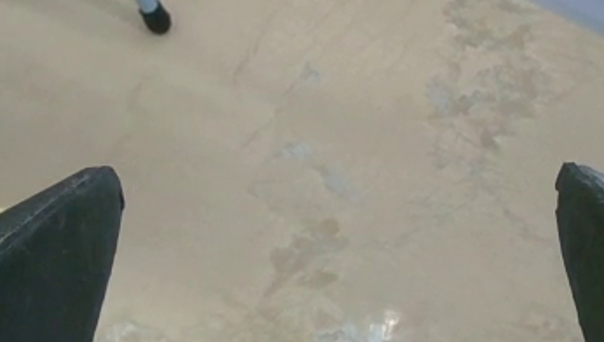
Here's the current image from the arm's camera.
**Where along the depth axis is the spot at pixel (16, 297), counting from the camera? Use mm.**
105 millimetres.

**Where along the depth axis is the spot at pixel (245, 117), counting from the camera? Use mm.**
572 millimetres.

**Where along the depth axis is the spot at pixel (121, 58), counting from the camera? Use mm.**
566 millimetres.

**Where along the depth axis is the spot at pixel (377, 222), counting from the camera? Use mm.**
562 millimetres.

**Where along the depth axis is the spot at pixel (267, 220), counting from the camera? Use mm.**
543 millimetres.

